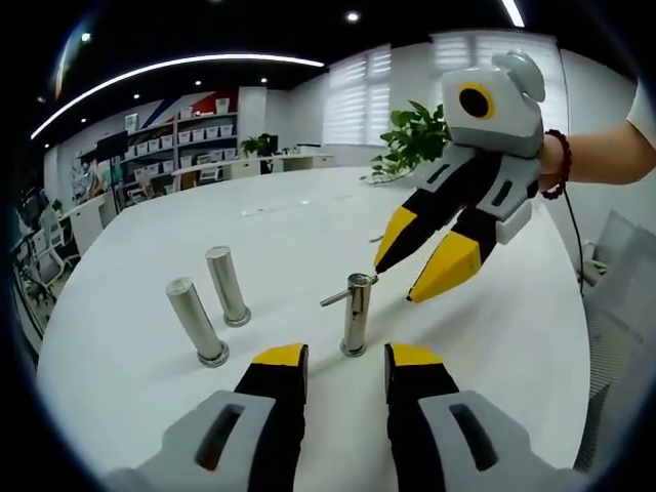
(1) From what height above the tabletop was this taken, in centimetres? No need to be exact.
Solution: The camera is 13 cm above the tabletop.
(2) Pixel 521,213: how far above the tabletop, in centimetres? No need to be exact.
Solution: Relative to the tabletop, the height of pixel 521,213 is 11 cm.
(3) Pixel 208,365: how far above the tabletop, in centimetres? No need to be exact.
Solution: Measured up from the tabletop, pixel 208,365 is at 0 cm.
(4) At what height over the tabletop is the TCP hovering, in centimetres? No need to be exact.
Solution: To bring its tips level with the tabletop, the hand must descend 3 cm.
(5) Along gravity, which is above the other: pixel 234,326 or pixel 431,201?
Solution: The one that's higher is pixel 431,201.
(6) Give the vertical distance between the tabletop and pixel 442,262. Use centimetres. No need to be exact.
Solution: Pixel 442,262 is 8 cm above the tabletop.
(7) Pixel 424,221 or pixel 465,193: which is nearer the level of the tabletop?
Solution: Of pixel 424,221 and pixel 465,193, pixel 424,221 is lower.
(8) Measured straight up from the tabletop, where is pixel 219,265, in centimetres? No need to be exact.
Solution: Relative to the tabletop, the height of pixel 219,265 is 6 cm.
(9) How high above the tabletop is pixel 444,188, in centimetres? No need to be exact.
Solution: Relative to the tabletop, the height of pixel 444,188 is 11 cm.
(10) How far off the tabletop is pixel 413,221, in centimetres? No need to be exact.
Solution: Measured up from the tabletop, pixel 413,221 is at 9 cm.
